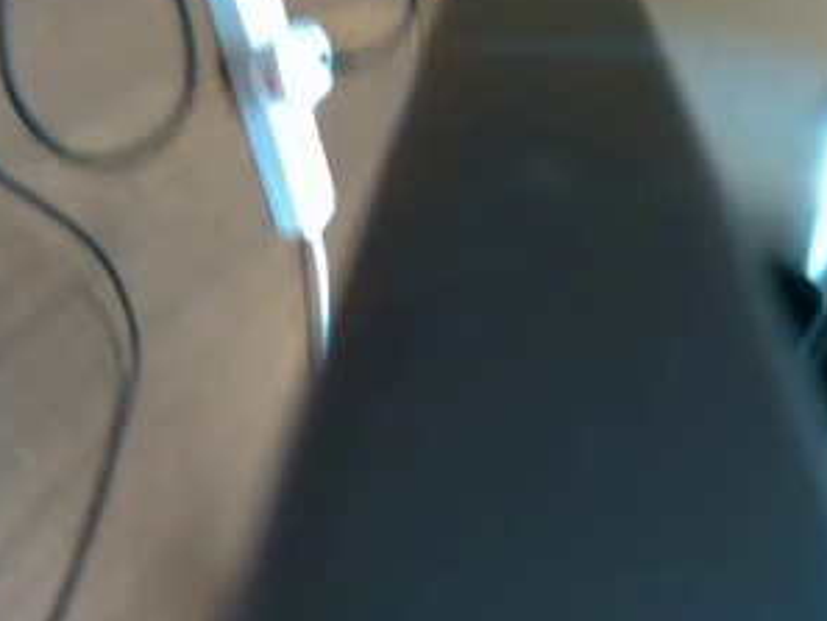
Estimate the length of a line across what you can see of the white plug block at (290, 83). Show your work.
Real size ≈ 6.7 cm
Edges: (238, 99), (332, 72)
Size in pixels = sqrt((332 - 238)^2 + (99 - 72)^2) = 98 px
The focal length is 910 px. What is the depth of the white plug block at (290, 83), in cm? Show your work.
Depth = focal length * real size / size in pixels = 910 * 6.7 / 98 = 62.2 cm
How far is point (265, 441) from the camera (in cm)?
65.2
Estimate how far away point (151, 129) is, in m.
0.544
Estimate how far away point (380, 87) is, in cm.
86.0
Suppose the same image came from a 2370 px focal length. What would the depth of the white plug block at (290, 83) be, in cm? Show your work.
Depth = focal length * real size / size in pixels = 2370 * 6.7 / 98 = 162.0 cm
